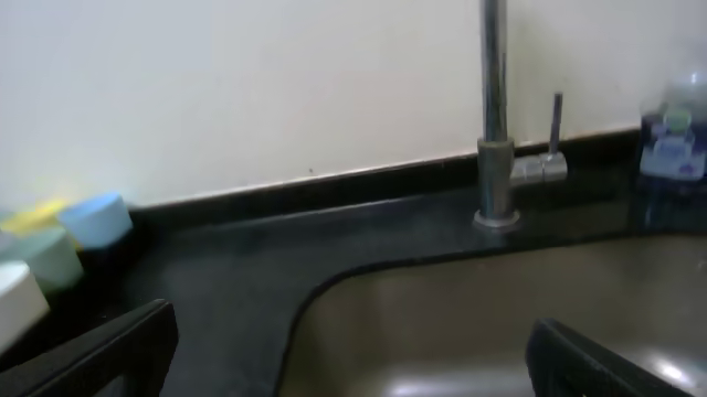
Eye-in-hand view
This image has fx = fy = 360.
1. distance from fingertips to the bottle near column 674, row 145?
0.385 m away.
2. So is the faucet near column 494, row 122 left of the fingers, or right of them?
Looks like right.
3. I need the approach-axis distance from the fingertips to the faucet near column 494, row 122.
0.248 m from the fingertips.
